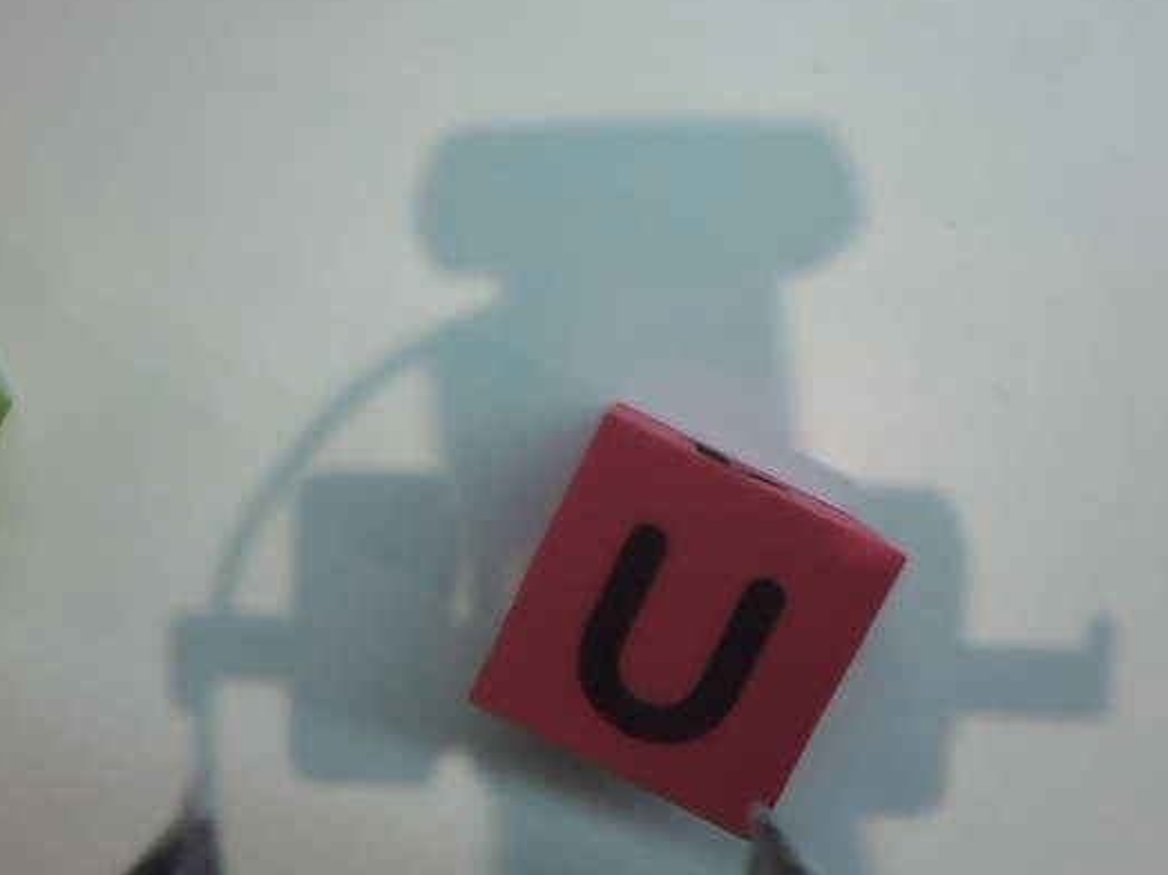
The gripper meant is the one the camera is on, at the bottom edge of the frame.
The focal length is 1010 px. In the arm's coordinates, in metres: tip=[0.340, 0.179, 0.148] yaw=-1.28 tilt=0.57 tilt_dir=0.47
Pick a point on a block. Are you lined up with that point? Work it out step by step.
Block: pixel (686, 617)
Where the gripper would land: (570, 688)
Error right in the picture ≈ 0.018 m
Error up in the picture ≈ 0.011 m
Picture right, in the arm's axes = (cos(yaw), sin(yaw)) = (cos(-1.28), sin(-1.28)) = (0.287, -0.958)
Picture up, in the arm's axes = (-sin(yaw), cos(yaw)) = (0.958, 0.287)
Move = error right × picture right + error up × picture up = 0.018 × (0.287, -0.958) + 0.011 × (0.958, 0.287) = (0.016, -0.014) m
Target = tip + move = (0.340, 0.179) + (0.016, -0.014) = (0.356, 0.165) m
Distance to move = √(0.016² + (-0.014)²) = 0.021 m
Lined up (within 0.02 m)? 0.021 ≥ 0.02, so no
